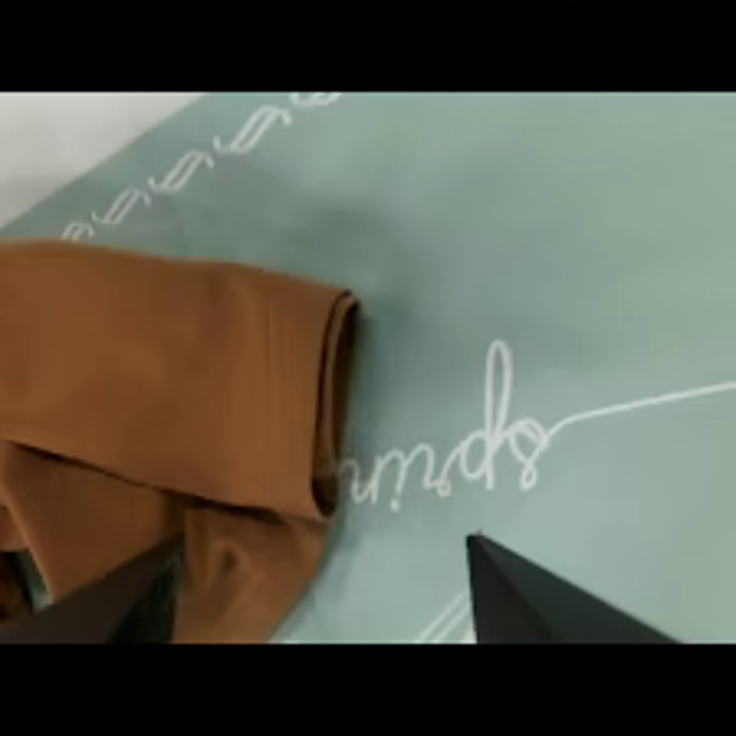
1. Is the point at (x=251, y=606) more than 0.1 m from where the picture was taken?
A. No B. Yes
B.
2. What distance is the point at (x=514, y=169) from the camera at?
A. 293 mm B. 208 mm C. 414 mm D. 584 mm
B.
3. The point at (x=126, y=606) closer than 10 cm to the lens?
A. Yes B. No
B.
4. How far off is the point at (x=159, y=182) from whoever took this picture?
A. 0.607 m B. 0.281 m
B.
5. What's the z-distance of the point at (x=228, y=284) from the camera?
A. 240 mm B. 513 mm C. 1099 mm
A.
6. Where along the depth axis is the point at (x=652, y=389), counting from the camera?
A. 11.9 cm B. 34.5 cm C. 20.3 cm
C.
